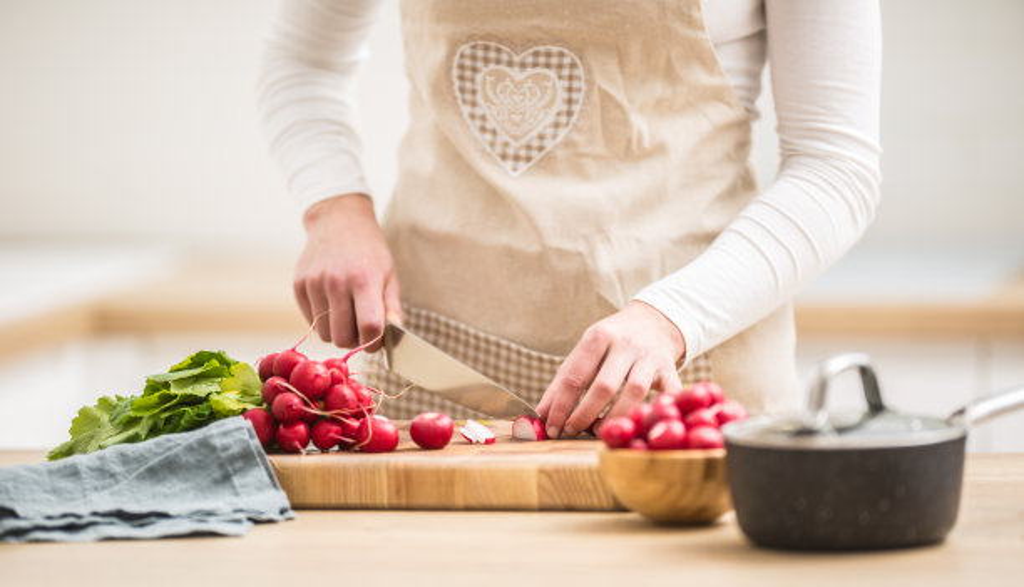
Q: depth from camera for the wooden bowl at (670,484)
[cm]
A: 150.3
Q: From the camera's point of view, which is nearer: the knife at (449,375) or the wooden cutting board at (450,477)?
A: wooden cutting board
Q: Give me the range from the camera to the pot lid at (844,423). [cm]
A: 143.7
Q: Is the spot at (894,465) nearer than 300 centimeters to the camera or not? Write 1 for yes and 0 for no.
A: 1
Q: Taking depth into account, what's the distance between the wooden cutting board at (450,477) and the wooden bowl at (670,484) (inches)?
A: 9.0
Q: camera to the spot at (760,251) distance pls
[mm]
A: 1874
